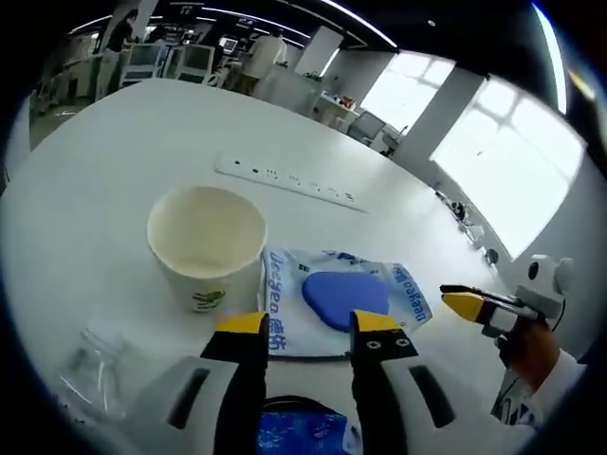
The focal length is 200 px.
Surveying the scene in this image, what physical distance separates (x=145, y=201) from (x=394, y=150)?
2.964 metres

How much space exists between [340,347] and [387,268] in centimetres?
14.2

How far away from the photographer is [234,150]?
32.3 centimetres

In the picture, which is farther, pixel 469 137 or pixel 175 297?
pixel 469 137

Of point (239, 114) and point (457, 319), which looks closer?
point (457, 319)

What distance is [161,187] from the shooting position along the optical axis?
19.2cm

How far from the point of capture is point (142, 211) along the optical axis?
15.8cm

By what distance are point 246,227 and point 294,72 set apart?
1.499 metres

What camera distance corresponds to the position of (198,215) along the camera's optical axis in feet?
0.393

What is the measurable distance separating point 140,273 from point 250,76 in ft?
8.225

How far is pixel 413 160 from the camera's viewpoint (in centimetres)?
252.5

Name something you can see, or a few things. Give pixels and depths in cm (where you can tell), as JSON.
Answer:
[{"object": "white power strip", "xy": [285, 178], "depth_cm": 33.4}, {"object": "empty paper cup", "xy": [204, 242], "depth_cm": 13.8}, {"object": "white table", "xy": [114, 142]}]

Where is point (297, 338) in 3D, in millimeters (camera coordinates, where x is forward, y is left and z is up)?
(148, 10, -95)

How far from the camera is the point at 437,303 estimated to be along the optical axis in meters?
0.301

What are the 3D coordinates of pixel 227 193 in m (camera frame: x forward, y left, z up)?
(0.125, 0.056, 0.021)

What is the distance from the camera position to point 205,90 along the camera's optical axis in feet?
1.718

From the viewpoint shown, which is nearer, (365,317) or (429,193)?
(365,317)

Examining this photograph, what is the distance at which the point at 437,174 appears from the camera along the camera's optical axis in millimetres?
2167
